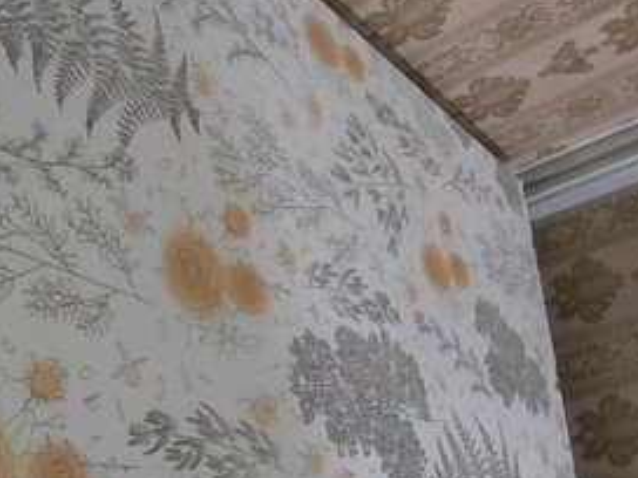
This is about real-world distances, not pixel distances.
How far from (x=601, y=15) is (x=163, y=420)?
1.805 feet

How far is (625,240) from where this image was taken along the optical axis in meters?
0.913

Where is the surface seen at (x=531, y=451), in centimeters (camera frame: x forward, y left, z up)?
(72.7, -16.6, -16.8)

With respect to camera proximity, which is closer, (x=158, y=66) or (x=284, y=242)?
(x=158, y=66)

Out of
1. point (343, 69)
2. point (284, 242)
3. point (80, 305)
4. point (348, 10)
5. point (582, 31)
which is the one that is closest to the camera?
point (80, 305)

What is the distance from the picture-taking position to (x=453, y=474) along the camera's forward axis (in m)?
0.606

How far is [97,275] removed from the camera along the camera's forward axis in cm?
39.1

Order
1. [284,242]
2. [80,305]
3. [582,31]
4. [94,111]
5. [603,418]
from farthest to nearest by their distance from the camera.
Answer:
[603,418] → [582,31] → [284,242] → [94,111] → [80,305]

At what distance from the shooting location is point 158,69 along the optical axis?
487 mm

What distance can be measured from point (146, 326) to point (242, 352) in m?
0.068

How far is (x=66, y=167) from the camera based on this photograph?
40.0 centimetres

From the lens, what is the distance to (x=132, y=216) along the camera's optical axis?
426 mm

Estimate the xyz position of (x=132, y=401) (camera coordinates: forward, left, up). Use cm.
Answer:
(38.1, 8.0, -6.9)

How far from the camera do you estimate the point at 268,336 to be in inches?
19.05

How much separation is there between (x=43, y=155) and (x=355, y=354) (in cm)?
23.7

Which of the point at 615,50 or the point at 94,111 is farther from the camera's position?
the point at 615,50

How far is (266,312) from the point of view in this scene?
49.0 cm

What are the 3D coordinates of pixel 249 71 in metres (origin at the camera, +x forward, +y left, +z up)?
(0.565, 0.043, 0.099)

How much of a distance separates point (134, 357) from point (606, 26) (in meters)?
0.554

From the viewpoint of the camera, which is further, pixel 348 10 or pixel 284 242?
pixel 348 10

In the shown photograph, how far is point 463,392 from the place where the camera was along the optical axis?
2.167 ft

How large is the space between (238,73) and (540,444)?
0.400 m

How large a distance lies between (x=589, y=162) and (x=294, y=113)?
43.7 cm
